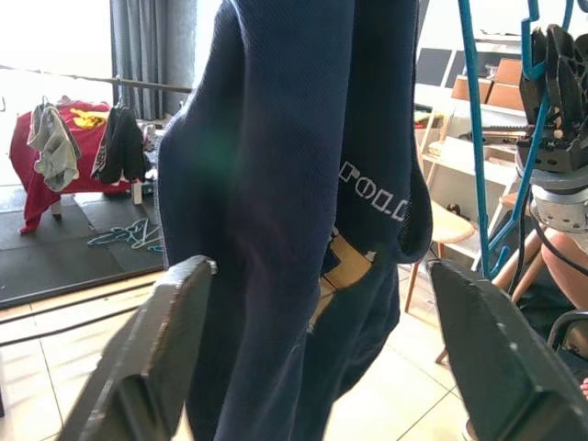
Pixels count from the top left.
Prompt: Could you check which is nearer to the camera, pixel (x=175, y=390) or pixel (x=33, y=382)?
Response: pixel (x=175, y=390)

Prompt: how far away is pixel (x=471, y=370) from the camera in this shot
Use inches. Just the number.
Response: 3.3

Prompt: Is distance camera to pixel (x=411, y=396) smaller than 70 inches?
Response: yes

